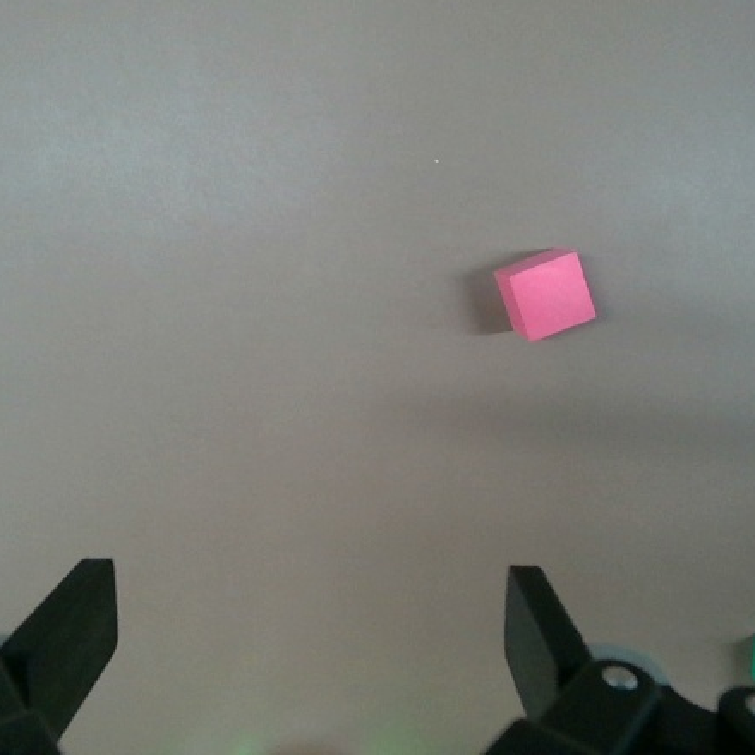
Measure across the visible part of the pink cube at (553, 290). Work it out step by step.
True span ≈ 6.7 cm
Endpoints: (507, 307), (585, 280)
Apparent span = √((585 − 507)² + (307 − 280)²) = 83 px
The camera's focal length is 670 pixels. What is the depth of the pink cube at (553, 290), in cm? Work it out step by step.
Distance from the camera = focal length × true span ÷ apparent span = 670 × 6.7 ÷ 83 = 54.1 cm
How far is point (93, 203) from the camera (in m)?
0.60
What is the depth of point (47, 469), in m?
0.65
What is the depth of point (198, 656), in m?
0.69
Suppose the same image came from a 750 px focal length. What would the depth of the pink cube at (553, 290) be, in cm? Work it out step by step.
Distance from the camera = focal length × true span ÷ apparent span = 750 × 6.7 ÷ 83 = 60.5 cm
